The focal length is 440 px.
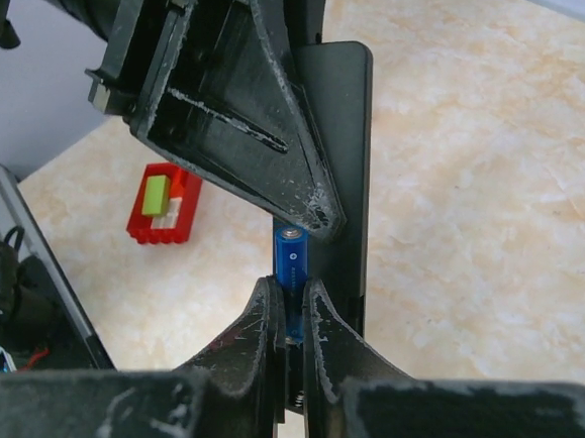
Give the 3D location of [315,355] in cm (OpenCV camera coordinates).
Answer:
(0.5, 2.6, 8.3)

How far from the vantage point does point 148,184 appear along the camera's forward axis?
21.49 inches

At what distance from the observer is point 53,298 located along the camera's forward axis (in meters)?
0.51

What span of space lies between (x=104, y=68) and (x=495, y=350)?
0.37m

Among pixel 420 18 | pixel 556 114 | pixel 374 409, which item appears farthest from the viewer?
pixel 420 18

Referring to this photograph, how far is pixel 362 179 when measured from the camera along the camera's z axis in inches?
6.27

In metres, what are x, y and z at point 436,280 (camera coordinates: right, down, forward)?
(0.142, 0.060, 0.424)

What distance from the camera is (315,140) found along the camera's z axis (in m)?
0.16

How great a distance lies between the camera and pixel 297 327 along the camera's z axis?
132 mm

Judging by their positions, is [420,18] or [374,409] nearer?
[374,409]

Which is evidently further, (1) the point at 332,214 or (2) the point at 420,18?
(2) the point at 420,18

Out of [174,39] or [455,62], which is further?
[455,62]

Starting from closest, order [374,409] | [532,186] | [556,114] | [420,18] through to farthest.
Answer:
[374,409] → [532,186] → [556,114] → [420,18]

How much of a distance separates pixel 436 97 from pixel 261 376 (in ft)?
1.77

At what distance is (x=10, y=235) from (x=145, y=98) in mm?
525

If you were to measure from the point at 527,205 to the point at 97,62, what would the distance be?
0.63m

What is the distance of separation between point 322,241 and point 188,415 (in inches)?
5.06

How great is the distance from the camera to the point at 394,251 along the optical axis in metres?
0.45

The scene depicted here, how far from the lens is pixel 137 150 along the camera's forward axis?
0.62 metres

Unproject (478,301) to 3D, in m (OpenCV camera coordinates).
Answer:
(0.175, 0.078, 0.404)

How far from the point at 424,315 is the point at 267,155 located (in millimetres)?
305

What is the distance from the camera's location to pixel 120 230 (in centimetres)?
55.2

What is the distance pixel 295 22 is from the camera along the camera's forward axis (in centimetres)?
17.7
